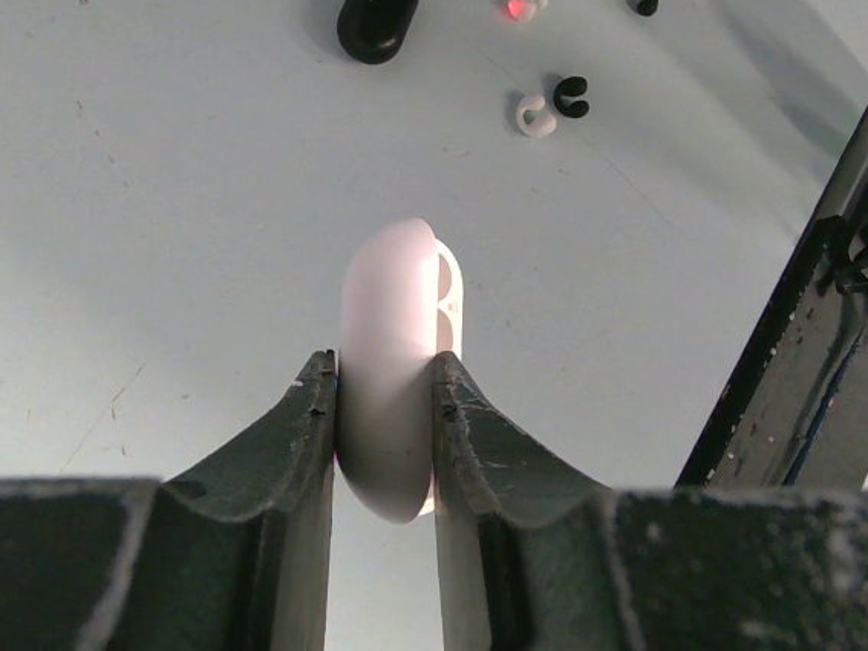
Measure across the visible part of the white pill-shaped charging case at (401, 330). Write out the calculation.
Real size ≈ 6.3 cm
Edges: (391, 521), (407, 219)
Size in pixels = √((407 - 391)² + (521 - 219)²) = 302 px
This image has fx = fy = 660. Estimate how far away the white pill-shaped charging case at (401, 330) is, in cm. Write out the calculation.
Distance = focal length × real size / size in pixels = 660 × 6.3 / 302 = 13.8 cm
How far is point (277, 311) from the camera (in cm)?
35.7
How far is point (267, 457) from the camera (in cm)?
8.7
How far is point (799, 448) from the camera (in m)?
0.462
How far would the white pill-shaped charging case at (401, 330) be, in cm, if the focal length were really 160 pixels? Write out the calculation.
Distance = focal length × real size / size in pixels = 160 × 6.3 / 302 = 3.3 cm
